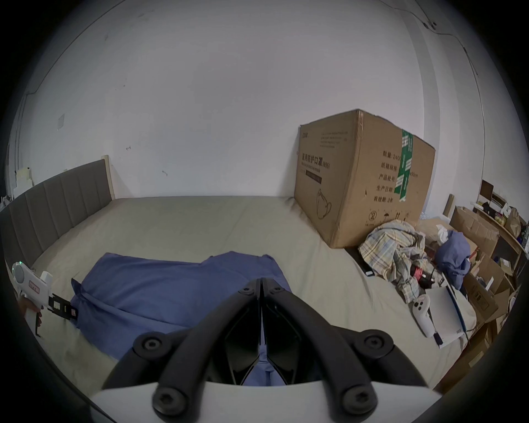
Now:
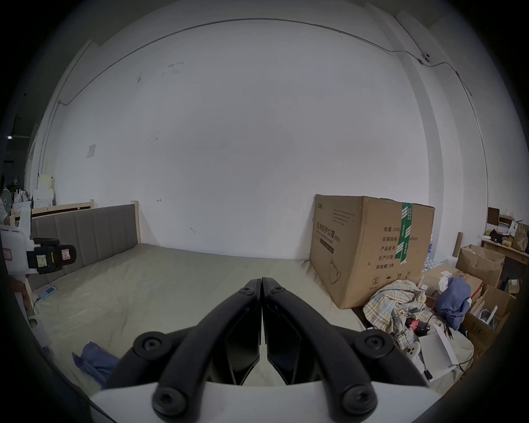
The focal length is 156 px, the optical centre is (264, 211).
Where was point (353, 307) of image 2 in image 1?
[347, 247]
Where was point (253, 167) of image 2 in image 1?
[229, 96]
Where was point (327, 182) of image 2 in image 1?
[313, 113]
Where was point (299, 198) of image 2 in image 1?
[282, 128]
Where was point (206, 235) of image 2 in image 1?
[180, 176]
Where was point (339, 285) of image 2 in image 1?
[329, 219]
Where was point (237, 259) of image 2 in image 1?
[214, 198]
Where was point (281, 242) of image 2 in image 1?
[262, 177]
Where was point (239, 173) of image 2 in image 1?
[213, 103]
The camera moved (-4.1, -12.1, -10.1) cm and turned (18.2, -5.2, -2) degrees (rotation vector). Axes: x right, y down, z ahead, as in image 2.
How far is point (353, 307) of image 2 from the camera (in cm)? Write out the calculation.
In image 1: (347, 247)
Lens distortion: too large to triangulate
Estimated depth ≈ 54.7 cm
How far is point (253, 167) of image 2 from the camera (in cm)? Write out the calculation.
In image 1: (229, 96)
Lens distortion: too large to triangulate
Estimated depth ≈ 108.9 cm
